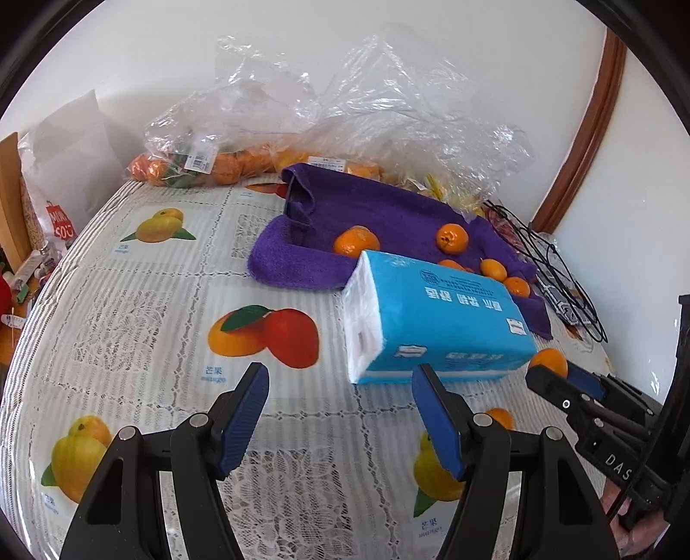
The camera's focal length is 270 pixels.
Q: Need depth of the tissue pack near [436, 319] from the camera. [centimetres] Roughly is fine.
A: 16 cm
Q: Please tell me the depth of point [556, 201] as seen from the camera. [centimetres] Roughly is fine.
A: 53 cm
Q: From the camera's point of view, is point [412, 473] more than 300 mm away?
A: no
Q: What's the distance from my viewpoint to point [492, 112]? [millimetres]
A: 393 mm
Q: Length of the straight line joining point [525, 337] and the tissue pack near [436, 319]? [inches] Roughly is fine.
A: 4 in
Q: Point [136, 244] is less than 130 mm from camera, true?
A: no
